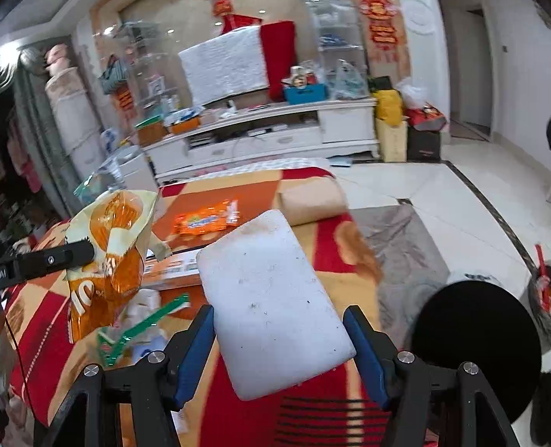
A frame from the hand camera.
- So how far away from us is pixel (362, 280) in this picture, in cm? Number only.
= 25.9
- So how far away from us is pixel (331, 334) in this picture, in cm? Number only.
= 8.8
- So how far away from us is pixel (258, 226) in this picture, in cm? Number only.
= 12.7
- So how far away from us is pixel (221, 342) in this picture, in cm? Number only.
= 10.0
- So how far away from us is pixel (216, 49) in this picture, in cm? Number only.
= 161.4
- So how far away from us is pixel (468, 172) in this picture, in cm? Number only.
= 136.7
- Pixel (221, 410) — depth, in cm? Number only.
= 15.9
